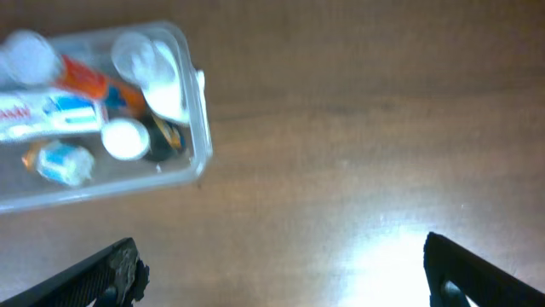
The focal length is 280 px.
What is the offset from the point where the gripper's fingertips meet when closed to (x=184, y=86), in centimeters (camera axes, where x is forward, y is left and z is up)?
(13.6, 7.1, 9.0)

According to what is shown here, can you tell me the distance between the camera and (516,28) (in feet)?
1.090

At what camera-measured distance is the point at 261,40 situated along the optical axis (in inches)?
12.95

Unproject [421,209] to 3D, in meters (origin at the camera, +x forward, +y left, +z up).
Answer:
(0.335, -0.185, -0.069)

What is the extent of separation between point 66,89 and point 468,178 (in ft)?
1.404

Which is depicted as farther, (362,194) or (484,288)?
(362,194)

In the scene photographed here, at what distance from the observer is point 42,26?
326 millimetres

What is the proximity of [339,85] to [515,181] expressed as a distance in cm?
24.7

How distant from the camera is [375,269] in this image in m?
0.336

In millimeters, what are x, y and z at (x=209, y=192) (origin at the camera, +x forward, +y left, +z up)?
(331, 72, -47)

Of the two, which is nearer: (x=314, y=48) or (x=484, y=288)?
(x=484, y=288)

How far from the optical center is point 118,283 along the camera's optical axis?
0.261ft

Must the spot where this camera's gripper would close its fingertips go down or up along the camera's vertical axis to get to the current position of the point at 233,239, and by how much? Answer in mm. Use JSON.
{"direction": "down", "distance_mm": 69}

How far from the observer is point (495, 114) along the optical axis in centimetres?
33.4

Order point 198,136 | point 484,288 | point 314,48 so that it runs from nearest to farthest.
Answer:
point 484,288, point 198,136, point 314,48

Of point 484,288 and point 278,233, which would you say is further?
point 278,233

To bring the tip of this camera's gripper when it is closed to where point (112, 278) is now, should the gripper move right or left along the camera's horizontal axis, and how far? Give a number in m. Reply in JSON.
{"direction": "left", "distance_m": 0.044}

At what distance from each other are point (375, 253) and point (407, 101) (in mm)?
188

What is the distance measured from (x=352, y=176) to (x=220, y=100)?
7.18 inches

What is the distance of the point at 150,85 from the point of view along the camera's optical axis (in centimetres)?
21.2

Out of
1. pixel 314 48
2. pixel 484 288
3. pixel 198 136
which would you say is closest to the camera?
pixel 484 288

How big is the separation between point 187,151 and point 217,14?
0.166 meters

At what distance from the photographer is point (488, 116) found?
334 mm

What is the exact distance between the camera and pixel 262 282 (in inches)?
13.15

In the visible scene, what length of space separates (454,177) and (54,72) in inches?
16.21

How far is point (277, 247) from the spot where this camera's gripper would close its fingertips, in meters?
0.252

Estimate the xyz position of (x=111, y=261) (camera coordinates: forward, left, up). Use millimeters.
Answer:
(77, 44, -30)
